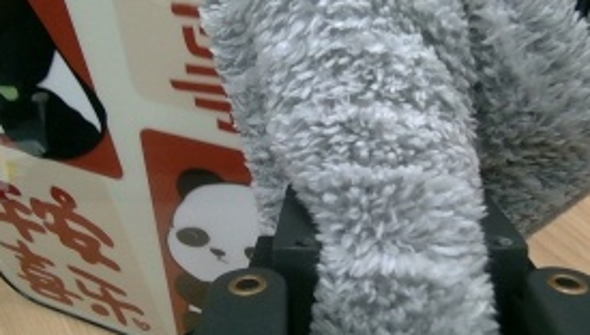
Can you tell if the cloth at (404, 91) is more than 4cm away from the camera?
yes
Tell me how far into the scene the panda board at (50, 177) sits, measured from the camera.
~22.9cm
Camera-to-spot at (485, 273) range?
~7.2cm
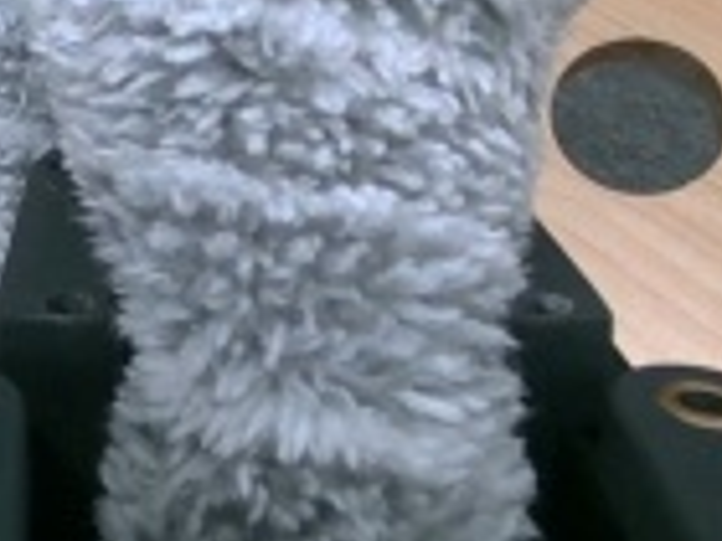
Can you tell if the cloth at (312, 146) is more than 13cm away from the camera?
no
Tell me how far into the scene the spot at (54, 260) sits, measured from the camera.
~8.1cm
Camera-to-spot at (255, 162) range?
~7.5cm
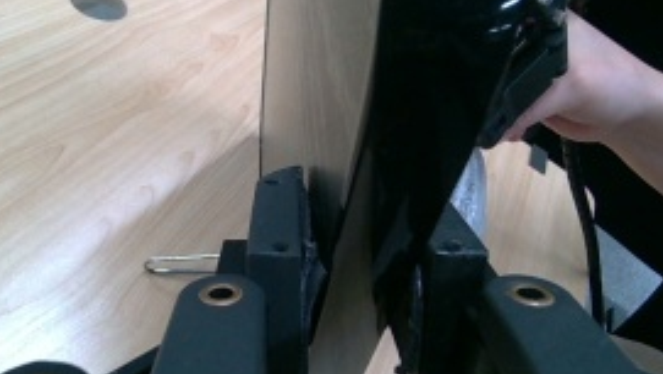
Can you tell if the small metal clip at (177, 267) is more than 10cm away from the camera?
yes
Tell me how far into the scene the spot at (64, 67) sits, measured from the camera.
~39.6cm
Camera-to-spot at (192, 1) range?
~52.7cm
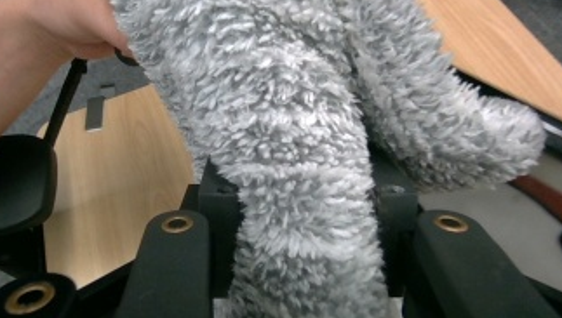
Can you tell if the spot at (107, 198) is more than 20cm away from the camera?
yes
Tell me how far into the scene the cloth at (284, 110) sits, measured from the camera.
~7.6cm
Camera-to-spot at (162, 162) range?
~41.4cm
